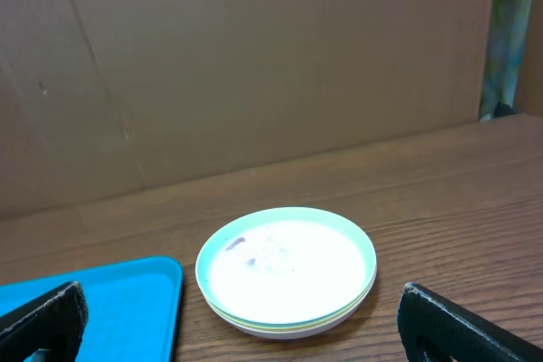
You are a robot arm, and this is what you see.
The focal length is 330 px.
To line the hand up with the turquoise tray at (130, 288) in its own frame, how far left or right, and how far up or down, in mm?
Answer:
133 millimeters to the left, then 207 millimeters down
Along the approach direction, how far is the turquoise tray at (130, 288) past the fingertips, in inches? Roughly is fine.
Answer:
roughly 9 inches
